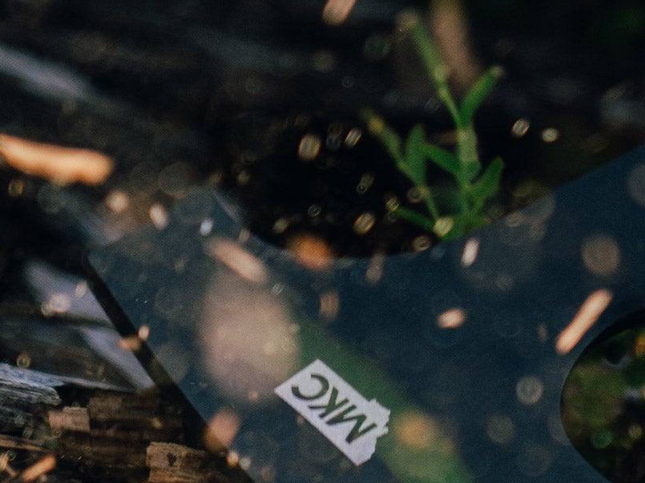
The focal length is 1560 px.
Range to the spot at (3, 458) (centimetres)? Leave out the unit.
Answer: 25.5
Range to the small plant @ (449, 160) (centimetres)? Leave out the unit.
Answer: 26.7
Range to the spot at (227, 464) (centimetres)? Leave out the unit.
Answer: 25.0
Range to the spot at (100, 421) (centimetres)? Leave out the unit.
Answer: 26.0
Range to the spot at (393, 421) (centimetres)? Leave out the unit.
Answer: 24.8
